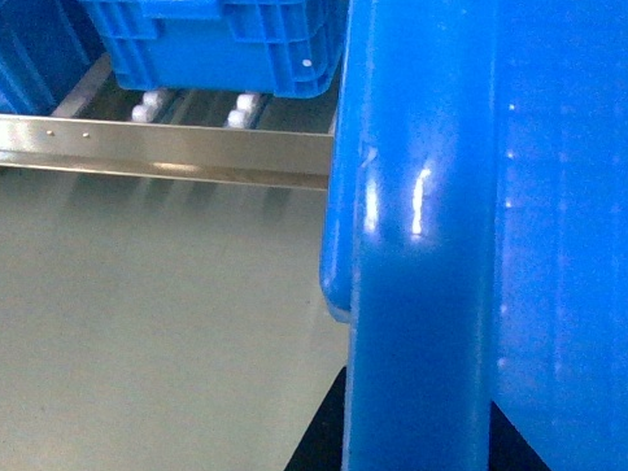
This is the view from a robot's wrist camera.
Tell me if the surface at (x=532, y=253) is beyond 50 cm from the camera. No
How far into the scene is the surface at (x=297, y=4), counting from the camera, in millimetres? 624 mm from the camera.
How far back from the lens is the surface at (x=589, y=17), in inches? Its depth is about 9.2 in.
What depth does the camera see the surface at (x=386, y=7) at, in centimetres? 7.1 cm or so.
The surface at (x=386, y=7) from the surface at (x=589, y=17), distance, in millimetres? Somewhere around 209 mm.
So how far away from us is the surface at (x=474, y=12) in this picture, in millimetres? Depth: 70 mm.
